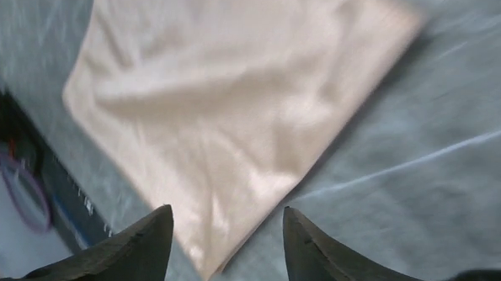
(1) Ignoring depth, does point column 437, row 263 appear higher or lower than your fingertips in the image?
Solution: lower
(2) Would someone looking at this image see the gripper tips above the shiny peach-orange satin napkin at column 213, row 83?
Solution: no
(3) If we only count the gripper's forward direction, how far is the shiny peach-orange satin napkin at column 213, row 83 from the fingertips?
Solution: 13.3 cm
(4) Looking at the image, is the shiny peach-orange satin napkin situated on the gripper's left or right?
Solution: left
